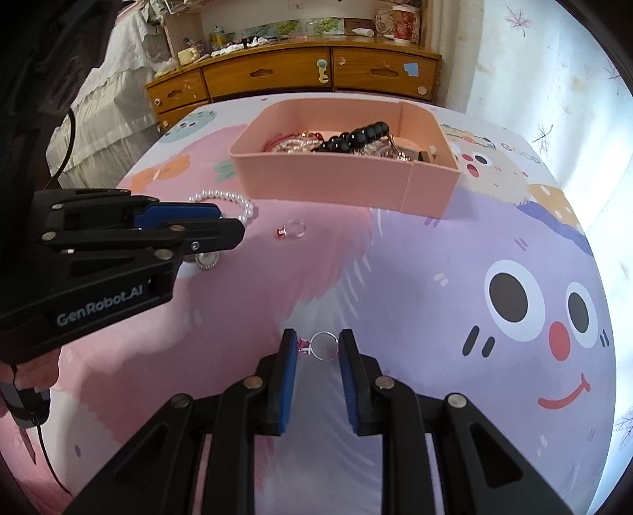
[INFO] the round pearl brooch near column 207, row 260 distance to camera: 0.166 m
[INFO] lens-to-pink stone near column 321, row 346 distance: 0.133 m
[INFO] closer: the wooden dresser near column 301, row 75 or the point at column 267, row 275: the point at column 267, row 275
